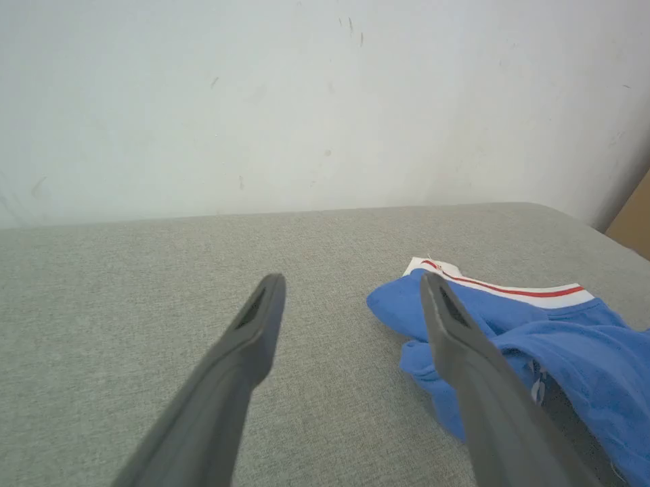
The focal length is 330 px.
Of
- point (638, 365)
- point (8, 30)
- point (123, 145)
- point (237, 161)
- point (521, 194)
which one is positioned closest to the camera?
point (638, 365)

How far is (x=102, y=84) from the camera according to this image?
0.370 metres

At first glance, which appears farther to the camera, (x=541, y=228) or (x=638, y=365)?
(x=541, y=228)

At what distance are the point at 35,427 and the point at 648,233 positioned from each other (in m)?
1.202

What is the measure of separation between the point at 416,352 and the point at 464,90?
1.621 ft

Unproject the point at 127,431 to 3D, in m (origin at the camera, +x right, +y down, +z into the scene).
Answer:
(-0.098, 0.094, 0.176)

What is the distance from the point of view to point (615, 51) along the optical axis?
0.569 metres

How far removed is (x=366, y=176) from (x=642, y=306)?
407 mm

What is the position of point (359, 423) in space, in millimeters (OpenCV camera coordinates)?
(20, 102, 189)

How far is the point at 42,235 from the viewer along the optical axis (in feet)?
1.062

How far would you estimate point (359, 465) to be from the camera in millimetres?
172

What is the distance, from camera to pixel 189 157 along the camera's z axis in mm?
446

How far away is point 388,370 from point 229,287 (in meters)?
0.138

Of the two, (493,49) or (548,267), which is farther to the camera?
(493,49)

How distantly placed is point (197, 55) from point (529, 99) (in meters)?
0.558

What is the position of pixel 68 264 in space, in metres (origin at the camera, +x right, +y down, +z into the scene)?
(-0.204, 0.017, 0.286)

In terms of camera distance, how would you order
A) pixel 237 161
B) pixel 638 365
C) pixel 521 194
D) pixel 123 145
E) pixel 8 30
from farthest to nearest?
1. pixel 521 194
2. pixel 237 161
3. pixel 123 145
4. pixel 8 30
5. pixel 638 365

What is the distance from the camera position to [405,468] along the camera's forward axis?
0.172 m

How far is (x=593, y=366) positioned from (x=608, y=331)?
80mm

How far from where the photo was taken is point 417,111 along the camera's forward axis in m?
0.512

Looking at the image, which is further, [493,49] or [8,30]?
[493,49]

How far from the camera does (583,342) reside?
0.610 ft

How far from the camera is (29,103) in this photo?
35.9cm
